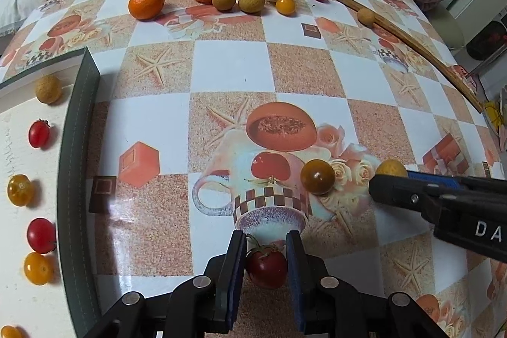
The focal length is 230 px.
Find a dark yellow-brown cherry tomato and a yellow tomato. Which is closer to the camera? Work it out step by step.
Dark yellow-brown cherry tomato: pixel (317, 176), depth ≈ 14.1 cm
Yellow tomato: pixel (286, 5), depth ≈ 20.2 cm
Depths: 14.1 < 20.2
Closer: dark yellow-brown cherry tomato
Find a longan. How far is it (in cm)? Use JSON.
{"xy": [366, 16], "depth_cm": 23.1}
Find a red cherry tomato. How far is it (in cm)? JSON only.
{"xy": [266, 266], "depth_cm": 11.0}
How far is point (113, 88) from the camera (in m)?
0.149
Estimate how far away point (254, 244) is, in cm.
13.9
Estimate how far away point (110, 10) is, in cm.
17.4
